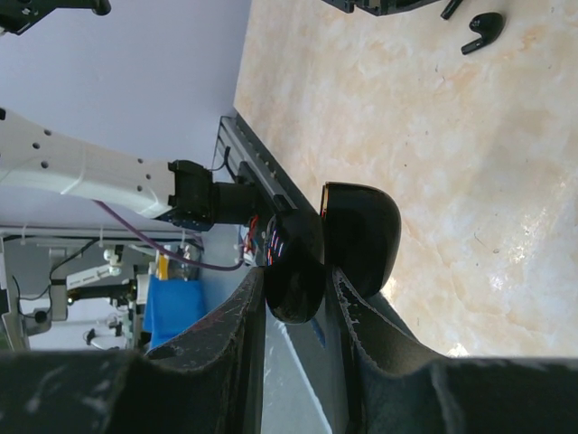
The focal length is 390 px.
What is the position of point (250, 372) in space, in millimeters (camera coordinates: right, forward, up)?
(-9, 91, -36)

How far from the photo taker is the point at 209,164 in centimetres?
88.7

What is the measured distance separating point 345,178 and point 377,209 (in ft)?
0.828

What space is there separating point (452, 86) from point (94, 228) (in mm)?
841

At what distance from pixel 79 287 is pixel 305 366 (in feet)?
3.927

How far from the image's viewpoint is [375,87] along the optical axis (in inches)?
13.65

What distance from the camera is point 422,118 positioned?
11.43 inches

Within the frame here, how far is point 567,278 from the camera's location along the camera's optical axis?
189 millimetres

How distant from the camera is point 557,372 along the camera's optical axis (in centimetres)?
3.2

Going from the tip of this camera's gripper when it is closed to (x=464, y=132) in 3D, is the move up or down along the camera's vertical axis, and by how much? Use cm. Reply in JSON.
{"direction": "up", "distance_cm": 7.8}

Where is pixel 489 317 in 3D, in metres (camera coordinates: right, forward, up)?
(0.122, 0.230, -0.061)

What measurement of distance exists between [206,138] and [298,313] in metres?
0.770

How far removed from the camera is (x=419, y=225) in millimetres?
289

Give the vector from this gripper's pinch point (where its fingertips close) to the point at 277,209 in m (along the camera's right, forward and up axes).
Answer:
(-0.018, 0.388, 0.032)

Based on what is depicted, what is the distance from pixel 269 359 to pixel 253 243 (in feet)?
0.556

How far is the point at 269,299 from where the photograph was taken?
132 mm

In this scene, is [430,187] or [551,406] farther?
[430,187]

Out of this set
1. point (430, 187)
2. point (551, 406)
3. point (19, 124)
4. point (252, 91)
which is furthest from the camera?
point (252, 91)

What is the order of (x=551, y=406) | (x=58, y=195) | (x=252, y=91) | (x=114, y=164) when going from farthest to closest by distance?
(x=58, y=195) > (x=252, y=91) > (x=114, y=164) > (x=551, y=406)

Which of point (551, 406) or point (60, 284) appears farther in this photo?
point (60, 284)

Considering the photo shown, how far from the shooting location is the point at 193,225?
55.6 cm

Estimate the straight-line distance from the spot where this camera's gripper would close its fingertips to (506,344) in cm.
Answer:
15.0

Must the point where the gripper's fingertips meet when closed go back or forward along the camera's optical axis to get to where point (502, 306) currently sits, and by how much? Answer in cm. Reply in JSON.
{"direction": "forward", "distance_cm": 7.3}

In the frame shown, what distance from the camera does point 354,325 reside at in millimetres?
88

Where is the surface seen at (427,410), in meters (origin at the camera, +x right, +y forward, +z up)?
(0.014, 0.039, -0.020)

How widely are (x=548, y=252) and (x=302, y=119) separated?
336mm

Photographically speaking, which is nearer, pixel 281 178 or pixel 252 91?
pixel 281 178
